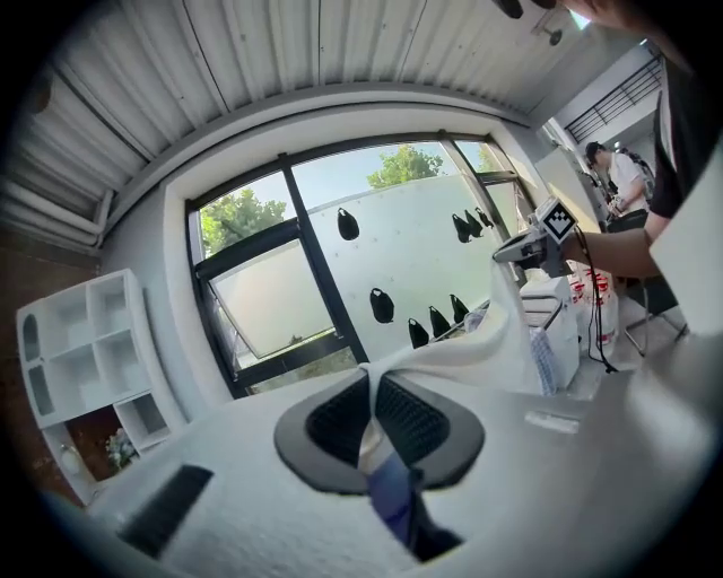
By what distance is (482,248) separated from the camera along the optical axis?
1.402m

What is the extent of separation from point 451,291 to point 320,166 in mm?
1538

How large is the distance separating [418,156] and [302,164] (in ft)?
3.684

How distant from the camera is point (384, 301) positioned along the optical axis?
121.2cm

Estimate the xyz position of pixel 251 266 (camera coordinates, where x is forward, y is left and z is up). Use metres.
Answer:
(1.141, 0.877, 0.125)

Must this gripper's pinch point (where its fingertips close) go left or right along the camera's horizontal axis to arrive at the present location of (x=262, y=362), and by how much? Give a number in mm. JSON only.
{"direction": "left", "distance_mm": 702}

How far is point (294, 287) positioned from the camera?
3.844 feet

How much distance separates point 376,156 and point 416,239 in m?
0.896

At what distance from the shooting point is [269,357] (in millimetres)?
1007

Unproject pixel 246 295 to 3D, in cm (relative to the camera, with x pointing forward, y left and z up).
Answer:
(111.7, 90.0, -8.7)

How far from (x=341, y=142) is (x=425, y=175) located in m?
0.836

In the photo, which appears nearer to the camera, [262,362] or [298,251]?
[262,362]

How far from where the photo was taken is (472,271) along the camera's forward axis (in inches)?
53.37

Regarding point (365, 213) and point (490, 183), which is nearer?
point (365, 213)

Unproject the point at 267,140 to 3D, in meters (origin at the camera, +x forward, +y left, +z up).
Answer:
(0.947, 0.756, 1.079)

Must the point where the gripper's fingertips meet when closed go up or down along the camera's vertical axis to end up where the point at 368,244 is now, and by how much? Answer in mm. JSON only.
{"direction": "up", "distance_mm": 345}

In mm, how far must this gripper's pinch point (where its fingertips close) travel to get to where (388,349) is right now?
1153

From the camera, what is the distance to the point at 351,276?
1.203 meters

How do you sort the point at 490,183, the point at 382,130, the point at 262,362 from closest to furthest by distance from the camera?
the point at 262,362
the point at 382,130
the point at 490,183

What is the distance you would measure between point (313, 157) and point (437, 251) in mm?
1337

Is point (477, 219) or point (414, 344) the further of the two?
point (477, 219)

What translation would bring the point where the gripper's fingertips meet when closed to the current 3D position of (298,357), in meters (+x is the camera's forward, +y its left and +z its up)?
(0.898, 0.452, -0.425)

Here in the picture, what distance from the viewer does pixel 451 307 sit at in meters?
1.283

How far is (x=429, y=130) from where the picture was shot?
4.681 feet

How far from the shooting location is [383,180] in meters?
1.347

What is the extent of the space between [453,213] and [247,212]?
175.4 centimetres

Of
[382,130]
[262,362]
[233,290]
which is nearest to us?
[262,362]
